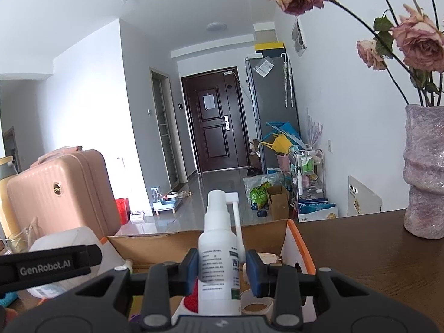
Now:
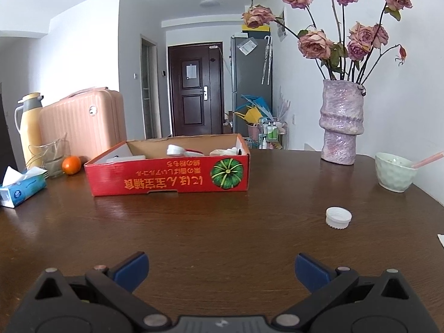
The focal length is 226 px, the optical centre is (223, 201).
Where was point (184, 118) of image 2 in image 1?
[208, 151]
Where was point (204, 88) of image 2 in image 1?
[225, 117]
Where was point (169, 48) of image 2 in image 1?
[183, 79]
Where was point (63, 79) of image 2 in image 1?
[74, 122]
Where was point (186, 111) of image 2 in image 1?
[209, 144]
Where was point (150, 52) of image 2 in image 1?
[163, 85]
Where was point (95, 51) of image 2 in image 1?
[102, 89]
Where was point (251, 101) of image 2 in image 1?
[277, 128]
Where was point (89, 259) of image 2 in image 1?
out of view
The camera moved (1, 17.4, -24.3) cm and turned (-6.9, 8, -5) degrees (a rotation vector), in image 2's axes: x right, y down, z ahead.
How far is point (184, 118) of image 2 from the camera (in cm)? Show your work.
In image 1: (208, 151)
Lens distortion: too large to triangulate
Depth ≈ 466.3 cm
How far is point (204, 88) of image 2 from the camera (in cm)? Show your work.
In image 1: (225, 117)
Lens distortion: too large to triangulate
Depth ≈ 436.2 cm
